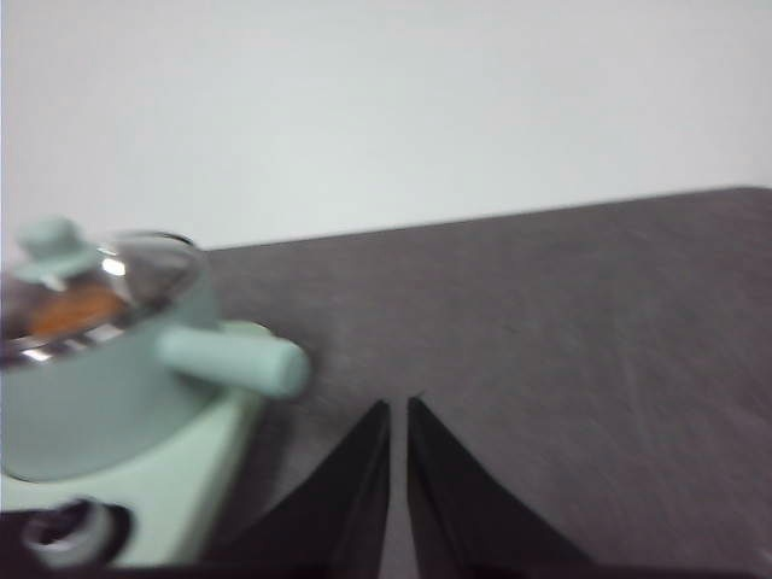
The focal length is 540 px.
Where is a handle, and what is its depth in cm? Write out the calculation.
Location: (230, 357)
Edge pixels: (162, 337), (308, 376)
Apparent size = √((308 − 162)² + (376 − 337)²) = 151 px
Physical size ≈ 9.0 cm
Distance from the camera = focal length × physical size ÷ apparent size = 540 × 9.0 ÷ 151 = 32.2 cm
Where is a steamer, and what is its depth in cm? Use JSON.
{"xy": [85, 391], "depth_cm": 29.4}
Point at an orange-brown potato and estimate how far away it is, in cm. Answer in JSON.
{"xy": [71, 311], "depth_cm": 32.6}
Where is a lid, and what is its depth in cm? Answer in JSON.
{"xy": [91, 281], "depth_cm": 33.3}
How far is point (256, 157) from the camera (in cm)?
71.6
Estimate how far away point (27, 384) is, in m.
0.284
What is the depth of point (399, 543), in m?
0.311
